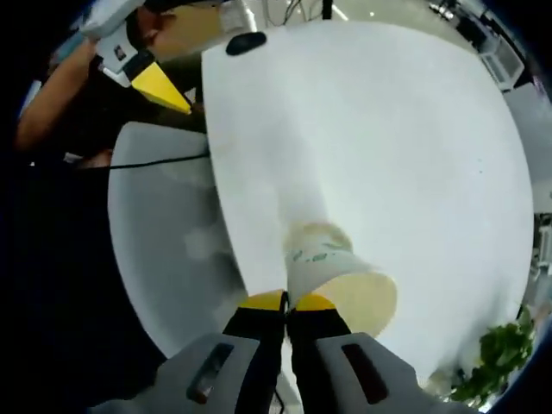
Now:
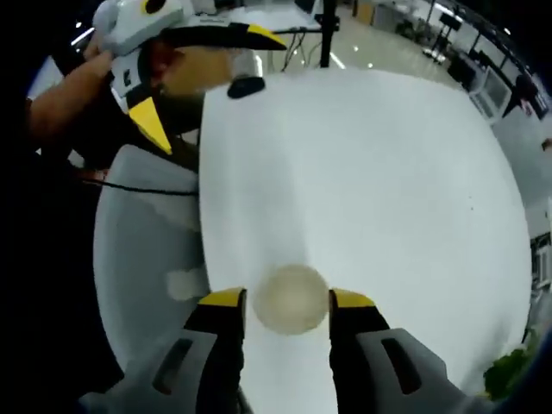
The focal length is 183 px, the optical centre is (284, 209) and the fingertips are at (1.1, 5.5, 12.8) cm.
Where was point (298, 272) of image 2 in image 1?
[321, 230]
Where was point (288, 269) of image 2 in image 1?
[310, 227]
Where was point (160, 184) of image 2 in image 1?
[169, 152]
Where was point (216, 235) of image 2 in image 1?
[232, 194]
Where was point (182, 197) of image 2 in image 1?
[193, 160]
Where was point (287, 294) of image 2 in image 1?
[313, 251]
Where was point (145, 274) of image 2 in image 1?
[165, 242]
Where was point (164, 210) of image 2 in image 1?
[176, 175]
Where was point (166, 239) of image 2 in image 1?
[183, 203]
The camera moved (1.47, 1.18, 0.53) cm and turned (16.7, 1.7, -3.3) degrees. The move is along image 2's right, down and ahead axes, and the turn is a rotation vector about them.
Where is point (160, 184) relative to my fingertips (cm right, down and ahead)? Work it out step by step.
In image 1: (169, 152)
Lens distortion: too large to triangulate
Depth ≈ 25.3 cm
Right of the camera ≈ -20.7 cm
Down from the camera ≈ -4.3 cm
Offset = (right, down, depth) − fingertips = (-20.7, -4.3, 25.3) − (1.1, 5.5, 12.8) = (-21.8, -9.8, 12.5) cm
Between the fingers? no
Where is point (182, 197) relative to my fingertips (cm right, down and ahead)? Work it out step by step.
In image 1: (193, 160)
Lens distortion: too large to triangulate
Depth ≈ 29.4 cm
Right of the camera ≈ -18.5 cm
Down from the camera ≈ -2.3 cm
Offset = (right, down, depth) − fingertips = (-18.5, -2.3, 29.4) − (1.1, 5.5, 12.8) = (-19.6, -7.8, 16.6) cm
Between the fingers? no
